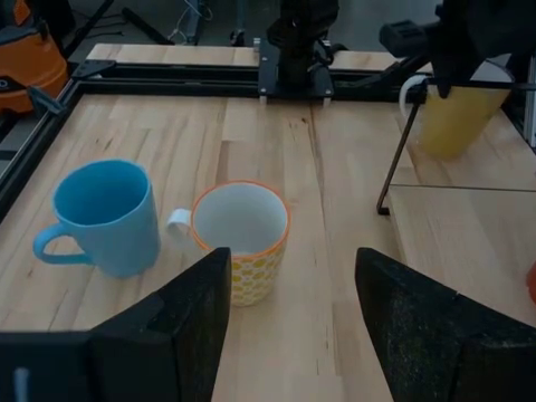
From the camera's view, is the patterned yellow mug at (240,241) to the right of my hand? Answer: nope
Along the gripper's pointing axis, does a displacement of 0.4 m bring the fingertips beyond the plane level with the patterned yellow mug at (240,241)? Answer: yep
